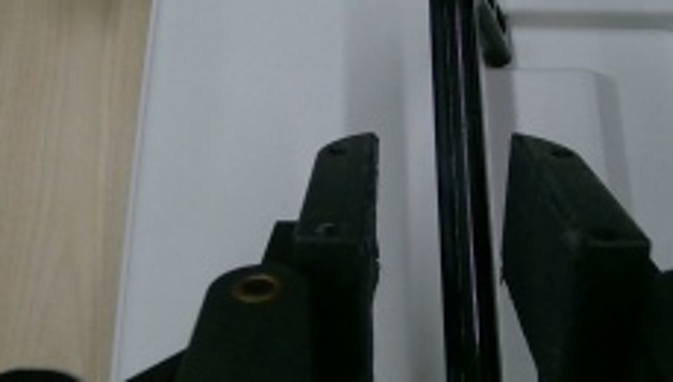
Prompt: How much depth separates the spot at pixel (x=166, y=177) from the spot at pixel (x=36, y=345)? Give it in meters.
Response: 0.127 m

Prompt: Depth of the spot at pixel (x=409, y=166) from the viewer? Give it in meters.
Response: 0.153 m

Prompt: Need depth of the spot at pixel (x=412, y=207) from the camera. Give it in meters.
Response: 0.147 m

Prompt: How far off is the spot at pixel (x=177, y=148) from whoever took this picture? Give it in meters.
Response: 0.162 m

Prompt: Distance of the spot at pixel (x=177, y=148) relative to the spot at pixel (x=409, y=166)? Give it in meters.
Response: 0.058 m

